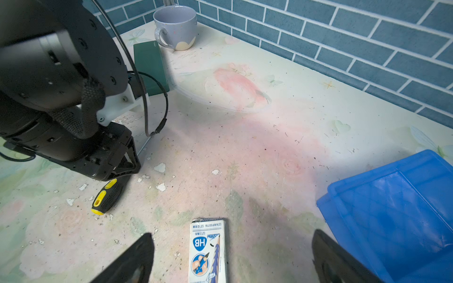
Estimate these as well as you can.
### With respect to the gripper, is the screwdriver located at (x=109, y=195) located on the left or on the right?
a. left b. right
a. left

### How far forward is the screwdriver located at (x=109, y=195), measured from the fingertips along where the gripper points?
a. 11 in b. 7 in c. 5 in d. 3 in
c. 5 in

